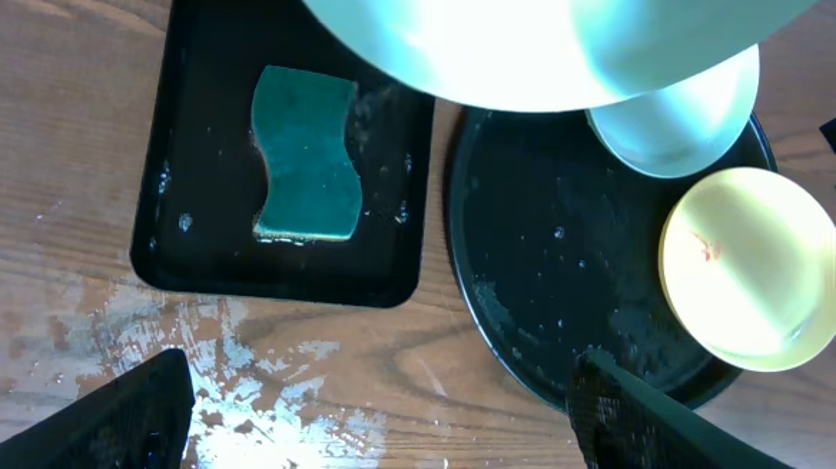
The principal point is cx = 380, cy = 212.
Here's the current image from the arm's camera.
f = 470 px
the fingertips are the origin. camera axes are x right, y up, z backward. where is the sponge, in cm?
(-5.6, 11.4, -23.4)
